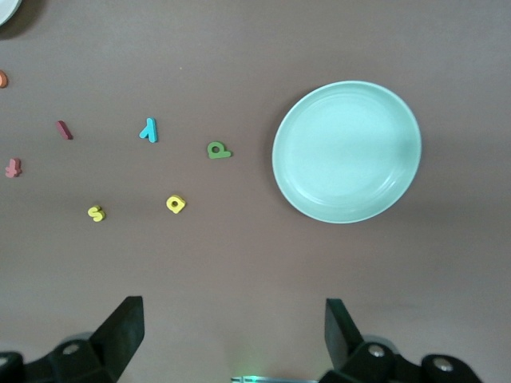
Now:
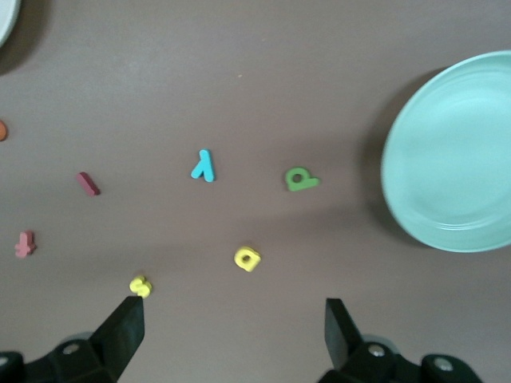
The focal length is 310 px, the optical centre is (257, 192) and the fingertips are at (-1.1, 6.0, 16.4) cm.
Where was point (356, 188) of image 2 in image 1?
[258, 164]
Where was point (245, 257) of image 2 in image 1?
[174, 202]
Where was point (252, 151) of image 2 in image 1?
[185, 124]
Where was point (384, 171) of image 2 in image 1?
[274, 155]
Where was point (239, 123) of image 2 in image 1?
[178, 102]
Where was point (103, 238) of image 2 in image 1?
[72, 173]
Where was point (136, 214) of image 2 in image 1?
[98, 158]
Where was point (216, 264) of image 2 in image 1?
[153, 205]
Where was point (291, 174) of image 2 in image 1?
[212, 146]
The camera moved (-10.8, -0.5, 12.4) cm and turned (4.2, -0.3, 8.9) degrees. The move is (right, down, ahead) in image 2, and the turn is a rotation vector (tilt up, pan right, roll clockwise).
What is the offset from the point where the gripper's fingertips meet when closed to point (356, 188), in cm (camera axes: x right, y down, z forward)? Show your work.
In image 1: (258, 164)
Lens distortion: small
Corrected for the turn = (258, 164) rotated by (-4.2, 0.3, -8.9) degrees = (257, 187)
Disparity in x = 257 - 356 = -99 px
Pixels from centre = 257 - 257 = 0 px
Depth = (focal length · move right - pixels from centre · move ahead) / disparity = (310 · (-10.8) - 0 · 12.4) / (-99) = (-3348 - 0) / (-99) = -3348 / (-99) = 33.8 cm
Right of the camera = (x - centre x) · depth / focal length = (356 - 257) · 33.8 / 310 = 10.8 cm
Down from the camera = (y - centre y) · depth / focal length = (188 - 192) · 33.8 / 310 = -0.4 cm
From the fingertips = (right, down, depth) - fingertips = (10.8, -0.4, 33.8) - (-1.1, 6.0, 16.4) = (11.9, -6.4, 17.4) cm
Is that point where the fingertips would close? no
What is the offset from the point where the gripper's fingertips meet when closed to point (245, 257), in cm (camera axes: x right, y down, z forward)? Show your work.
In image 1: (174, 202)
Lens distortion: small
Corrected for the turn = (174, 202) rotated by (-4.2, 0.3, -8.9) degrees = (180, 237)
Disparity in x = 180 - 245 = -65 px
Pixels from centre = 180 - 257 = -77 px
Depth = (focal length · move right - pixels from centre · move ahead) / disparity = (310 · (-10.8) - (-77) · 12.4) / (-65) = (-3348 - (-954.8)) / (-65) = -2393.2 / (-65) = 36.8 cm
Right of the camera = (x - centre x) · depth / focal length = (245 - 257) · 36.8 / 310 = -1.4 cm
Down from the camera = (y - centre y) · depth / focal length = (257 - 192) · 36.8 / 310 = 7.7 cm
From the fingertips = (right, down, depth) - fingertips = (-1.4, 7.7, 36.8) - (-1.1, 6.0, 16.4) = (-0.3, 1.7, 20.4) cm
Is that point where the fingertips would close? no
